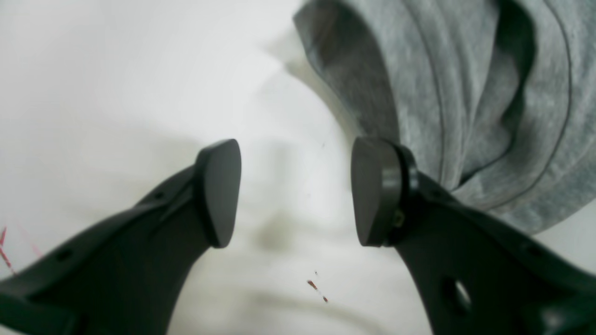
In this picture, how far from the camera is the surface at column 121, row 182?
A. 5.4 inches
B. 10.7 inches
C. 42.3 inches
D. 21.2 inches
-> B
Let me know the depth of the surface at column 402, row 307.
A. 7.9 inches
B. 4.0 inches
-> A
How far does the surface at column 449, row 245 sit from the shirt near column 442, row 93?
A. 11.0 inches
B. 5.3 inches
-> B
